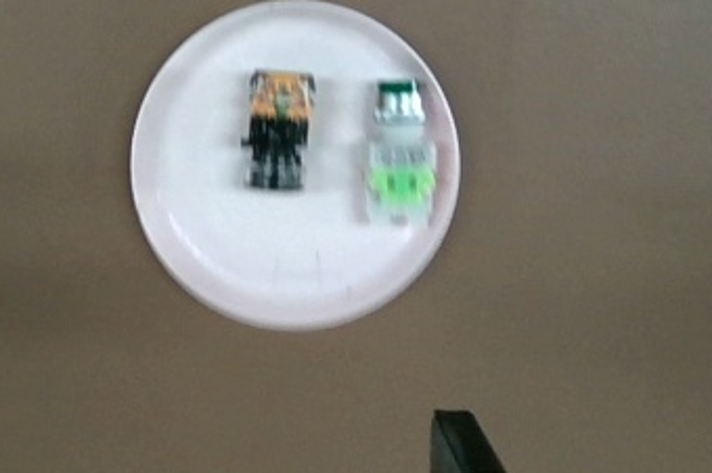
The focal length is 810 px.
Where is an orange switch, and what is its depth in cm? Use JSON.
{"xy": [277, 130], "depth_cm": 44.8}
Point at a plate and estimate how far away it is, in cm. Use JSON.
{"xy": [199, 222], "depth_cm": 47.2}
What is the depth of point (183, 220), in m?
0.472
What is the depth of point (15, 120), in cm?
47.1
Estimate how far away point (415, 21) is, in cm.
46.5
